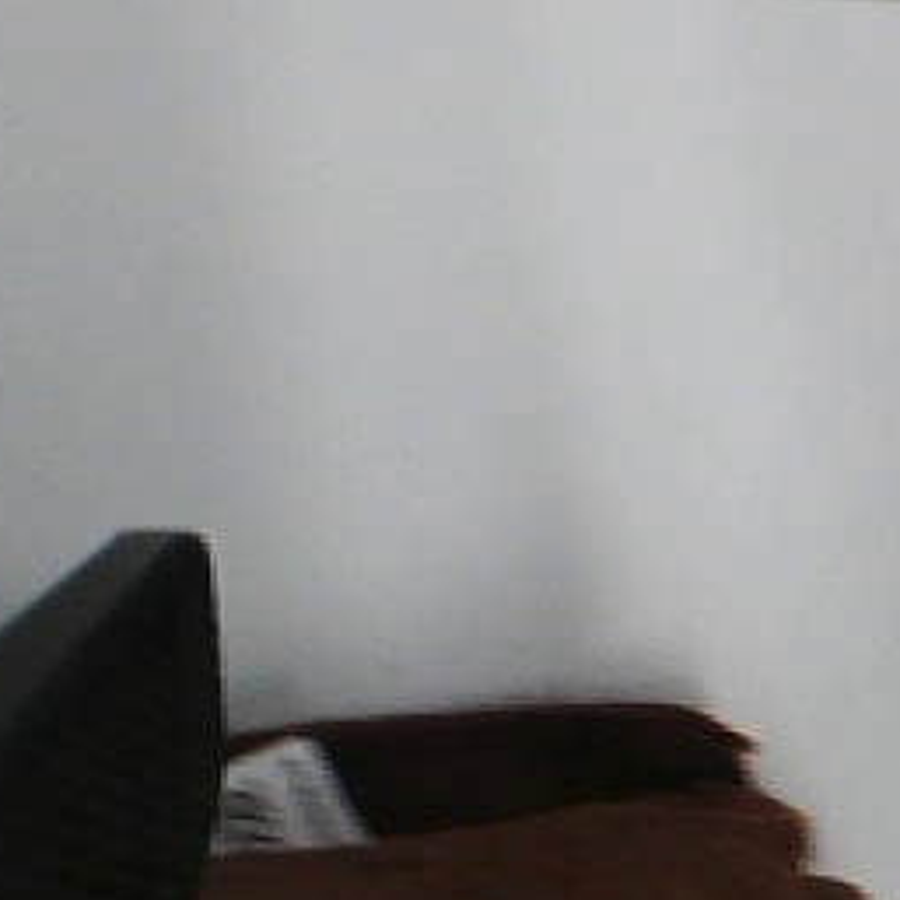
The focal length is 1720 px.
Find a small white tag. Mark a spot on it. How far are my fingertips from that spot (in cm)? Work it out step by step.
Where the fingertips would meet: pixel (668, 650), depth ≈ 12.1 cm
Small white tag: pixel (281, 800), depth ≈ 25.6 cm
Ahead = object depth − fingertip depth = 25.6 − 12.1 = 13.5 cm
Right of the fingertips ≈ -5.7 cm
Down from the fingertips ≈ 5.7 cm
Straight-line distance = √(ahead² + right² + down²) = √(13.5² + (-5.7)² + 5.7²) = 15.7 cm
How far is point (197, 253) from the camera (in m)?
0.290
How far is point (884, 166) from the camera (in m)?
0.365
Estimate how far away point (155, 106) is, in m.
0.294
